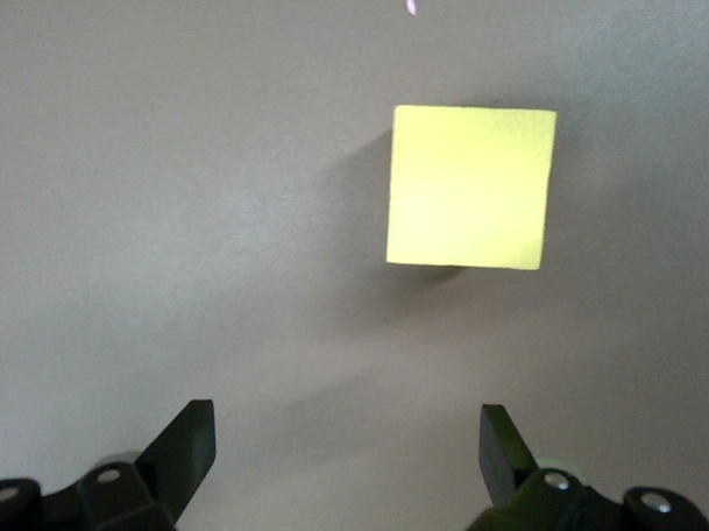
lateral correction for the yellow block: Right.
up/down move to align with the yellow block (tool frame): Up 10 centimeters.
